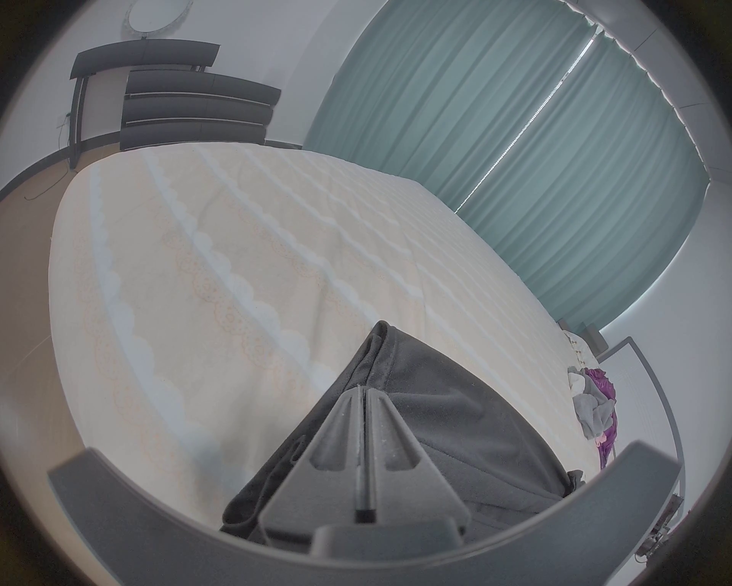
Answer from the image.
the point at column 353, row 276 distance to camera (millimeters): 200
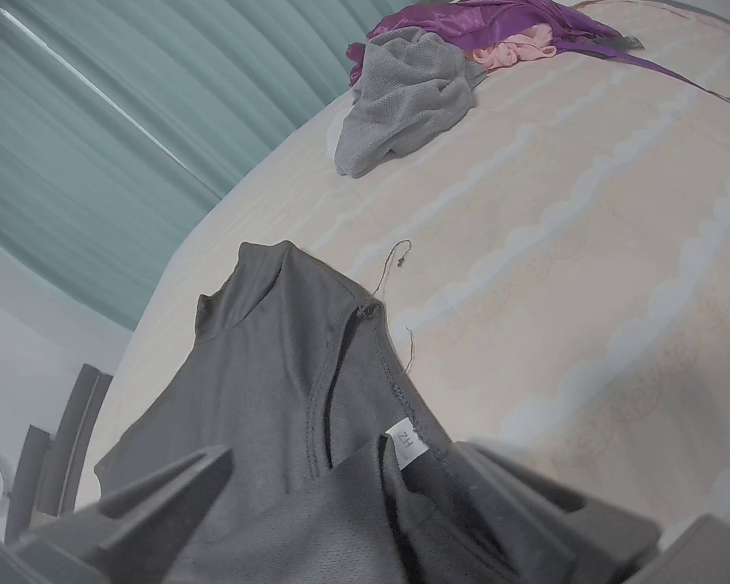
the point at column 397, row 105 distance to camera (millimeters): 250
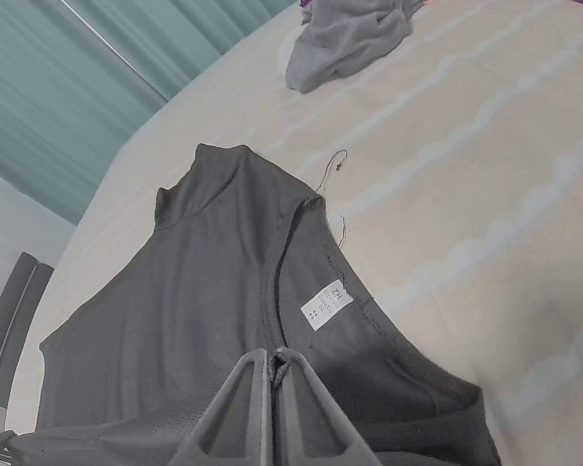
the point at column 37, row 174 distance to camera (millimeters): 1591
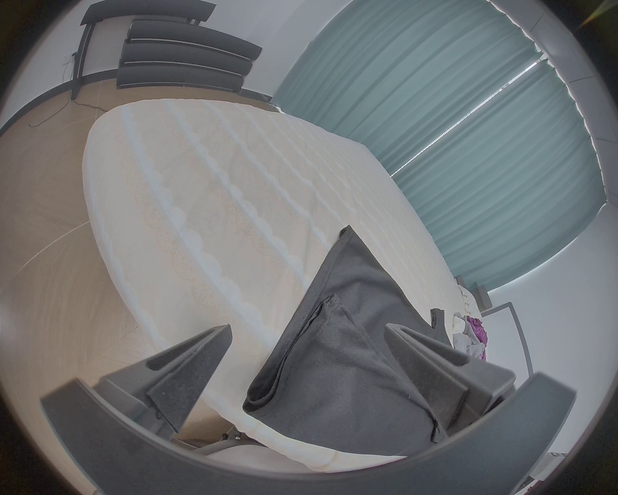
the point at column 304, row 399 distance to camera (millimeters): 121
